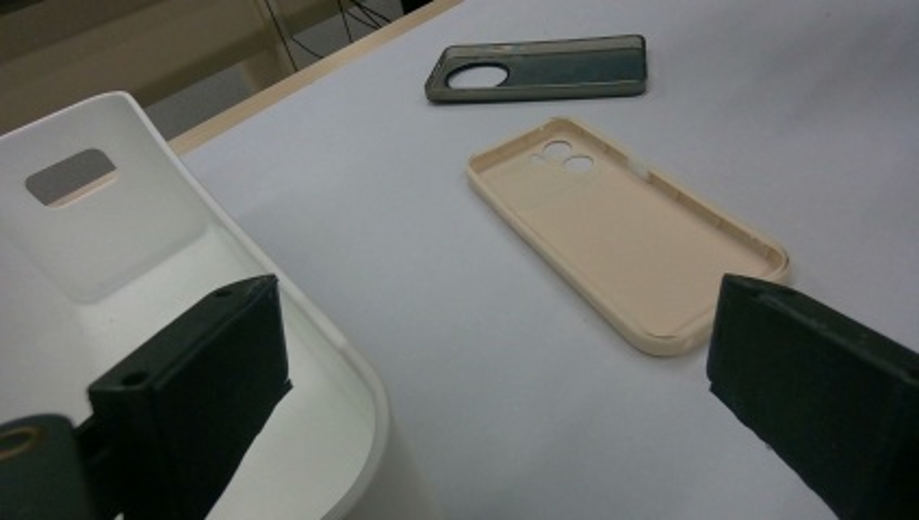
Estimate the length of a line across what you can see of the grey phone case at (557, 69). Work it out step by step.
Real span ≈ 17.3 cm
Endpoints: (429, 77), (647, 64)
Apparent span = √((647 - 429)² + (77 - 64)²) = 218 px
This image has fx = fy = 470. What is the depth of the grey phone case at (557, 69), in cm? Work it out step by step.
Depth = focal length × real span / apparent span = 470 × 17.3 / 218 = 37.3 cm
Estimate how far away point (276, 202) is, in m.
0.32
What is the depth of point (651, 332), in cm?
20.1
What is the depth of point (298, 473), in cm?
18.7
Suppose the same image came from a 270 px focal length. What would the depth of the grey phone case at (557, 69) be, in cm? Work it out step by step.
Depth = focal length × real span / apparent span = 270 × 17.3 / 218 = 21.4 cm
